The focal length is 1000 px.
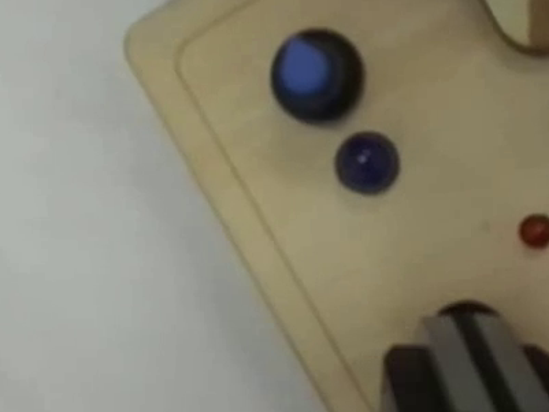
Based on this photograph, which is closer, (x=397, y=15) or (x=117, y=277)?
(x=397, y=15)

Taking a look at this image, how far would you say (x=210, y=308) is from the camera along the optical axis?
21.3cm

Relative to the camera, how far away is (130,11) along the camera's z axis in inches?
8.31

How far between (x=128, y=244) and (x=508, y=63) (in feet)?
0.296

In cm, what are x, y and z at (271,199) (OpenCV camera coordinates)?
(0.0, -0.1, 17.5)

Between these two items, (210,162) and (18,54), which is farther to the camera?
(18,54)

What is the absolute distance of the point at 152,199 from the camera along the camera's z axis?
213mm

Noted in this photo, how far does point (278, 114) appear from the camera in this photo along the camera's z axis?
0.569ft

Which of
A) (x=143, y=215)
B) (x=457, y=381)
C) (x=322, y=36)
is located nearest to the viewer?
(x=457, y=381)

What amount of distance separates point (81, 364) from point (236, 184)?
6.8 centimetres

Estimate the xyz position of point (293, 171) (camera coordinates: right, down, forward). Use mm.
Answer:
(3, -6, 174)

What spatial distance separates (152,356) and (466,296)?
0.076 metres

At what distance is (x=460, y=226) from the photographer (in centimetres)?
16.9

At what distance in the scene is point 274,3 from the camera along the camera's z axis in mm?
172

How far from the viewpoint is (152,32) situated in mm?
176

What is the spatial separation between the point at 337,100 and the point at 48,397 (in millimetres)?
101

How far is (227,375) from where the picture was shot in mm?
213

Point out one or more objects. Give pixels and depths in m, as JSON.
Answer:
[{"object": "dark-rimmed control", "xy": [466, 308], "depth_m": 0.170}]
